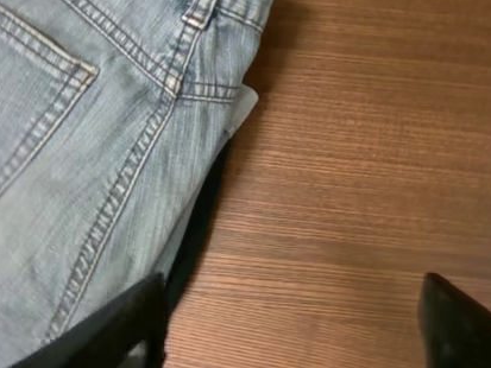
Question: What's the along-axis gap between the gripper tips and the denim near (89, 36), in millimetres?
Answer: about 150 mm

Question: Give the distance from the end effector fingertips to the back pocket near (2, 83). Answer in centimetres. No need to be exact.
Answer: about 21 cm

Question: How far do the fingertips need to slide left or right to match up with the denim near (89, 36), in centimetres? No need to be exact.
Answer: left 12 cm

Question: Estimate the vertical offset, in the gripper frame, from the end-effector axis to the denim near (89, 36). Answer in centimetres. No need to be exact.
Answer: up 4 cm

